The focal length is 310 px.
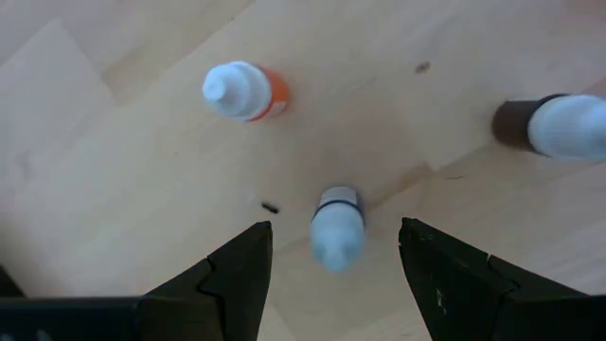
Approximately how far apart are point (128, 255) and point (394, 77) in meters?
0.150

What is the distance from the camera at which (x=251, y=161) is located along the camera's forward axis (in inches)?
5.23

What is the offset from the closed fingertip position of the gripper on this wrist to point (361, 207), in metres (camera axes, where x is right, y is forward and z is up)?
(0.014, 0.021, 0.005)

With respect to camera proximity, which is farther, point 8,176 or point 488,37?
point 8,176

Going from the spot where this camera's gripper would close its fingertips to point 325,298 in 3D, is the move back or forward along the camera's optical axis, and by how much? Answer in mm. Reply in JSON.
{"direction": "forward", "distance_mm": 32}

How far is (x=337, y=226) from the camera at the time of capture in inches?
3.57

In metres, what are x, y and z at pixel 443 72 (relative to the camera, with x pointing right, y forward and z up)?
(0.052, 0.115, 0.038)

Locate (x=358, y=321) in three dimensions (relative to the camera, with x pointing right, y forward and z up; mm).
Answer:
(25, 142, -69)

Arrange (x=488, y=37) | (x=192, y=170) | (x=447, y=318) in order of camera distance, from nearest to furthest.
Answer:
1. (x=447, y=318)
2. (x=488, y=37)
3. (x=192, y=170)

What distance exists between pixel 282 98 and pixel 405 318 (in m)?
0.111

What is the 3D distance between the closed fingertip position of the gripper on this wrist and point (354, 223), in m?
0.017

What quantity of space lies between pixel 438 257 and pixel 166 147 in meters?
0.118

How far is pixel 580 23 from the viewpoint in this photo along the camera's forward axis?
0.344 feet

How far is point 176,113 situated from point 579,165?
162 mm

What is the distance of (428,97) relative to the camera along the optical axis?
0.117 metres

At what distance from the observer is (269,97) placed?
9.9cm

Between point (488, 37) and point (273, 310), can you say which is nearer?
point (488, 37)

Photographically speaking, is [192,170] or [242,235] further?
[192,170]

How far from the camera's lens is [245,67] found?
8.7 centimetres

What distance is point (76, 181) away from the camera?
148 millimetres

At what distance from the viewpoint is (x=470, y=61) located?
0.112m

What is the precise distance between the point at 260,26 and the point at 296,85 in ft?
0.087

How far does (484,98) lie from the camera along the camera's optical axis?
0.114 m

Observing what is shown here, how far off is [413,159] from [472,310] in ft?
0.220

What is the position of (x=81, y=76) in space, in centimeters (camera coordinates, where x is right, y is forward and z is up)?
(-10.0, 13.5, 4.4)

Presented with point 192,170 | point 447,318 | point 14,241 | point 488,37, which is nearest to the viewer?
point 447,318

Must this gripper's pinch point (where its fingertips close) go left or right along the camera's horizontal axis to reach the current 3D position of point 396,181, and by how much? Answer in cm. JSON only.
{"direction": "right", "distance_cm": 2.7}
